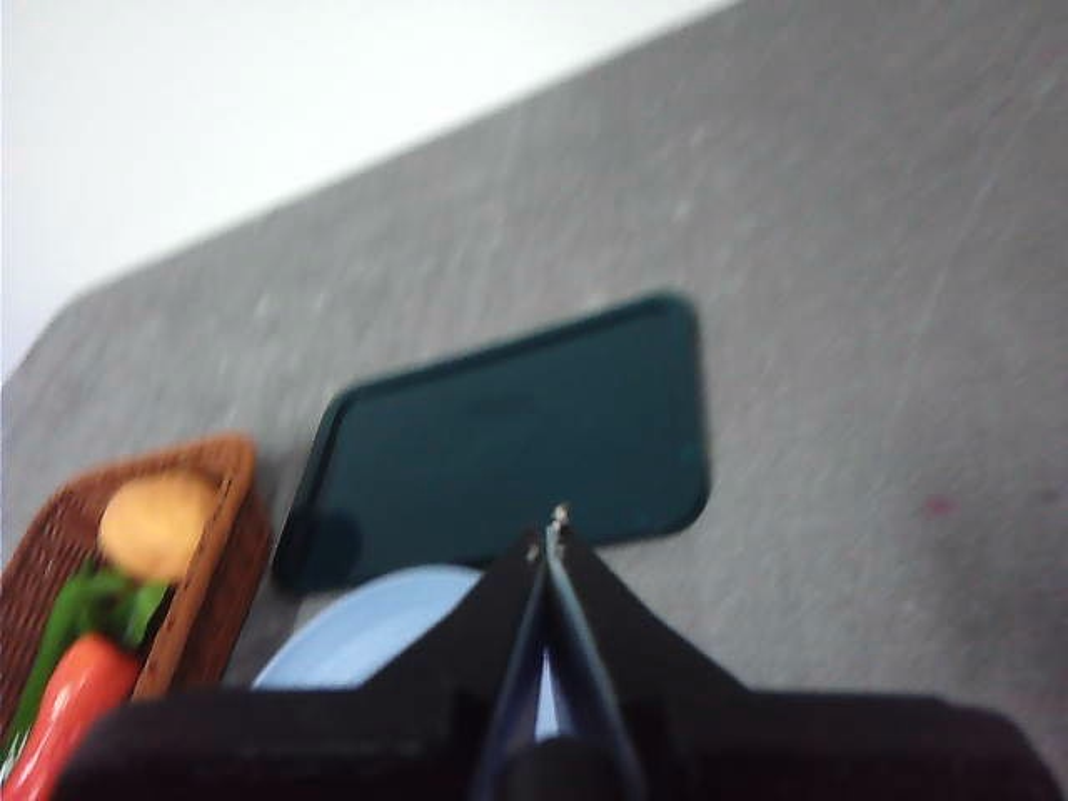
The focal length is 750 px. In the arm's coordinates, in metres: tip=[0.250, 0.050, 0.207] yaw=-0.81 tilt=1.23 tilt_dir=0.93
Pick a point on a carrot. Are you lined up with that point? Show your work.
Carrot: at (65, 716)
Going straight down, the gripper lands: below the picture
Offset right in the picture ≈ -0.343 m
Offset up in the picture ≈ 0.102 m
Picture right, in the arm's axes = (cos(yaw), sin(yaw)) = (cos(-0.81), sin(-0.81)) = (0.689, -0.724)
Picture up, in the arm's axes = (-sin(yaw), cos(yaw)) = (0.724, 0.689)
Move = offset right · picture right + offset up · picture up = -0.343 · (0.689, -0.724) + 0.102 · (0.724, 0.689) = (-0.162, 0.319) m
Target = tip + move = (0.250, 0.050) + (-0.162, 0.319) = (0.088, 0.369) m
Distance to move = √((-0.162)² + 0.319²) = 0.358 m
Lined up (within 0.02 m)? 0.358 ≥ 0.02, so no
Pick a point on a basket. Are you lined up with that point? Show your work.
Basket: at (214, 588)
Going straight down, the gripper lands: below the picture
Offset right in the picture ≈ -0.268 m
Offset up in the picture ≈ 0.160 m
Picture right, in the arm's axes = (cos(yaw), sin(yaw)) = (cos(-0.81), sin(-0.81)) = (0.689, -0.724)
Picture up, in the arm's axes = (-sin(yaw), cos(yaw)) = (0.724, 0.689)
Move = offset right · picture right + offset up · picture up = -0.268 · (0.689, -0.724) + 0.160 · (0.724, 0.689) = (-0.069, 0.304) m
Target = tip + move = (0.250, 0.050) + (-0.069, 0.304) = (0.181, 0.354) m
Distance to move = √((-0.069)² + 0.304²) = 0.312 m
Lined up (within 0.02 m)? 0.312 ≥ 0.02, so no
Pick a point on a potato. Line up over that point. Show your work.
Potato: at (156, 526)
Going straight down, the gripper lands: below the picture
Offset right in the picture ≈ -0.300 m
Offset up in the picture ≈ 0.193 m
Picture right, in the arm's axes = (cos(yaw), sin(yaw)) = (cos(-0.81), sin(-0.81)) = (0.689, -0.724)
Picture up, in the arm's axes = (-sin(yaw), cos(yaw)) = (0.724, 0.689)
Move = offset right · picture right + offset up · picture up = -0.300 · (0.689, -0.724) + 0.193 · (0.724, 0.689) = (-0.067, 0.350) m
Target = tip + move = (0.250, 0.050) + (-0.067, 0.350) = (0.183, 0.400) m
Distance to move = √((-0.067)² + 0.350²) = 0.356 m
Lined up before the move (within 0.02 m)? 0.356 ≥ 0.02, so no
